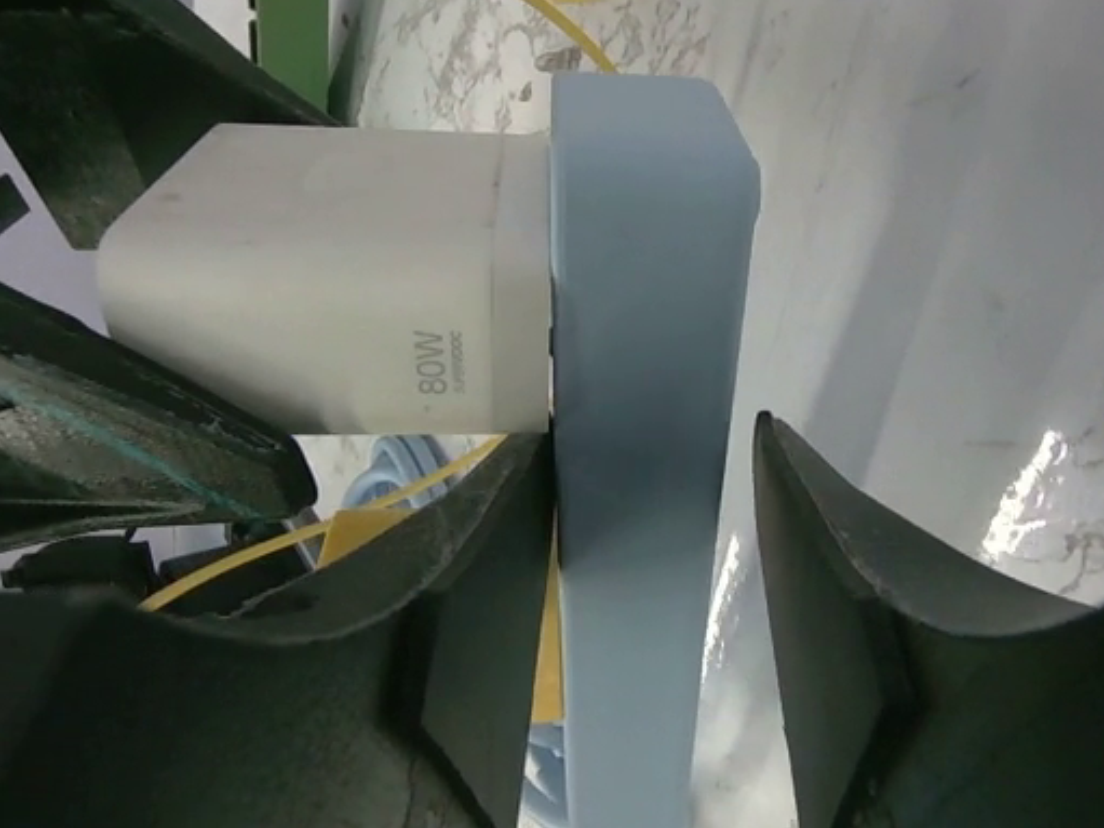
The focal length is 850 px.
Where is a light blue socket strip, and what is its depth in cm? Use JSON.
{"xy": [653, 167], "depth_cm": 10.4}
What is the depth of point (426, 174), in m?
0.12
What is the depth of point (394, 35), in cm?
35.8
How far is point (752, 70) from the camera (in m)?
0.21
